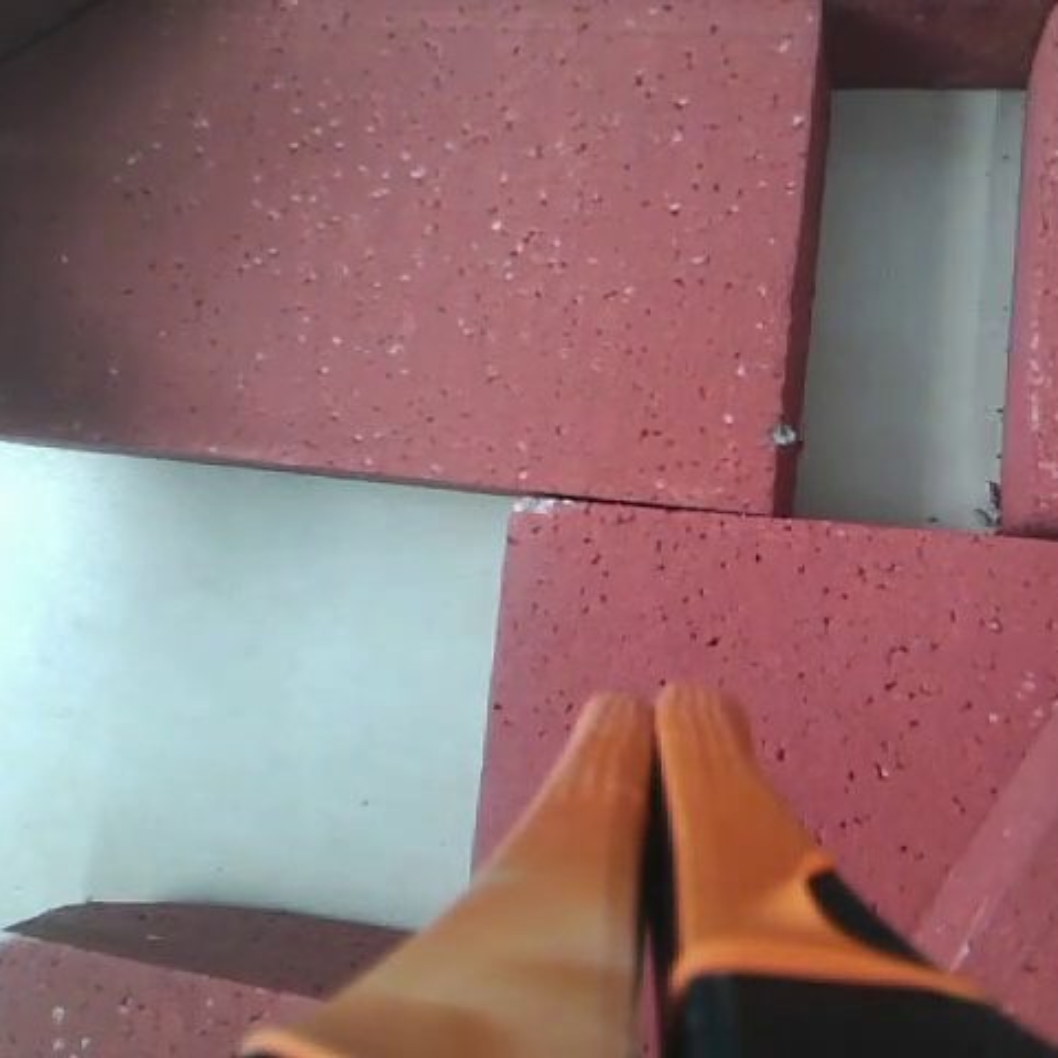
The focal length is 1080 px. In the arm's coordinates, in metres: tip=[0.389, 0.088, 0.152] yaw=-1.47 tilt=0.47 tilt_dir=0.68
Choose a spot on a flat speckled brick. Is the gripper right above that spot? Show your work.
Flat speckled brick: pixel (843, 642)
Spot straight below the gripper: (799, 649)
Error right in the image ≈ 0.009 m
Error up in the image ≈ 0.002 m
Image right, in the arm's axes = (cos(yaw), sin(yaw)) = (cos(-1.47), sin(-1.47)) = (0.101, -0.995)
Image up, in the arm's axes = (-sin(yaw), cos(yaw)) = (0.995, 0.101)
Move = error right × image right + error up × image up = 0.009 × (0.101, -0.995) + 0.002 × (0.995, 0.101) = (0.003, -0.009) m
Target = tip + move = (0.389, 0.088) + (0.003, -0.009) = (0.392, 0.079) m
Distance to move = √(0.003² + (-0.009)²) = 0.009 m
Lined up (within 0.02 m)? 0.009 < 0.02, so yes
